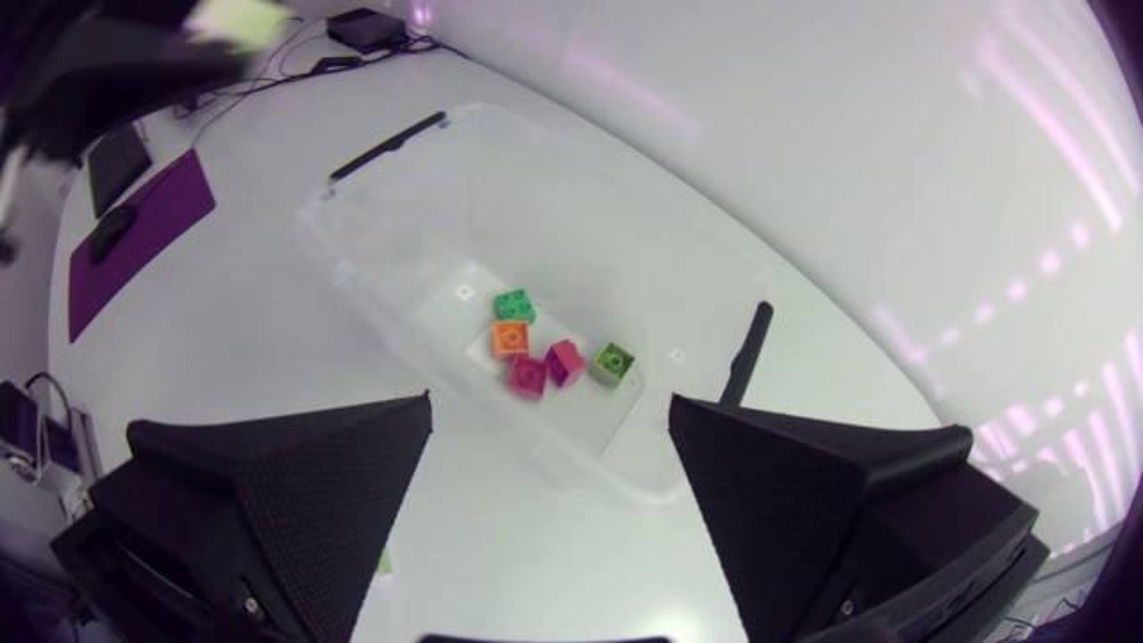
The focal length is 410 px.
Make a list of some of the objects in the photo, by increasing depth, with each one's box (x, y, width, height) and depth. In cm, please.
1. red toy block: [545, 339, 41, 49], 35.1 cm
2. red toy block: [507, 355, 41, 43], 35.1 cm
3. clear plastic bin: [300, 104, 468, 401], 36.8 cm
4. red toy block: [493, 320, 36, 39], 36.8 cm
5. green toy block: [589, 343, 47, 45], 37.2 cm
6. green toy block: [493, 289, 43, 34], 38.8 cm
7. black box: [327, 9, 80, 46], 68.1 cm

